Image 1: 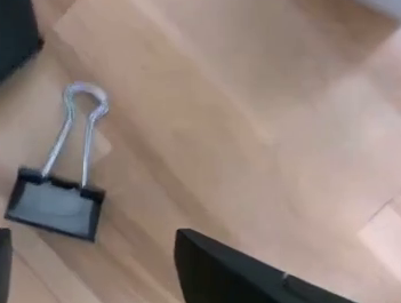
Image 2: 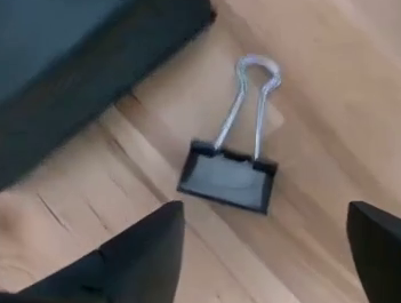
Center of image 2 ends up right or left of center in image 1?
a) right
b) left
b
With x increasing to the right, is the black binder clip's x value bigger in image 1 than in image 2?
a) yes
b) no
b
